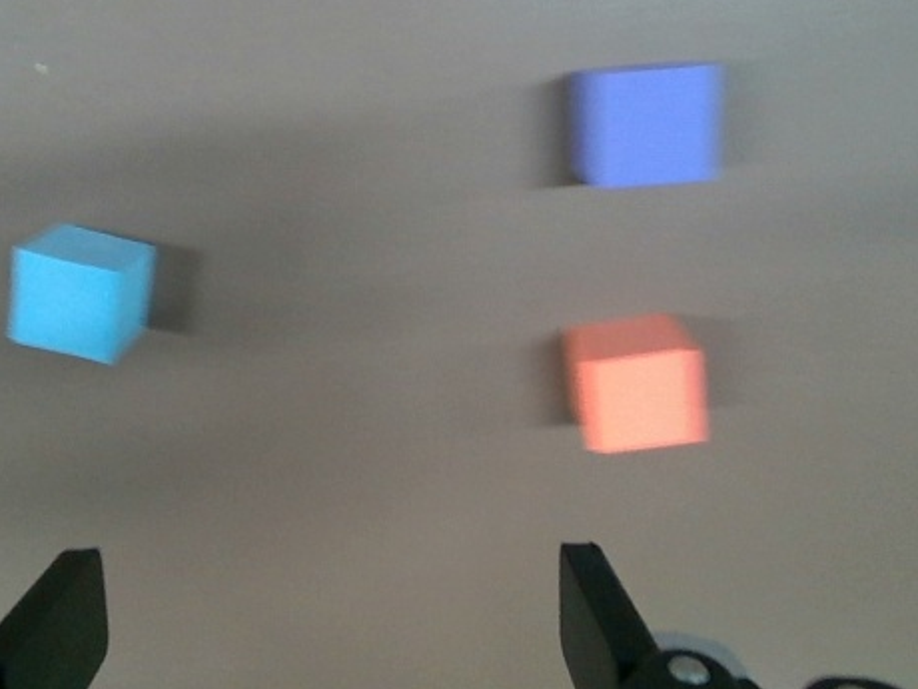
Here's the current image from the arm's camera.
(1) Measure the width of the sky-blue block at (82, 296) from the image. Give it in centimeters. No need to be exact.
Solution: Just about 9 cm.
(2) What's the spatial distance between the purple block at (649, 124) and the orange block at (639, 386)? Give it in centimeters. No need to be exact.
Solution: About 15 cm, straight-line.
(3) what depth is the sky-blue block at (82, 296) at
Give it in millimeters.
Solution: I'd estimate 451 mm.
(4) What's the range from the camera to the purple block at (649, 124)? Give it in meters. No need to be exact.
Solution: Approximately 0.40 m.
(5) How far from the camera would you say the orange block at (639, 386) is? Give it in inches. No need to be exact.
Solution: Close to 18 in.
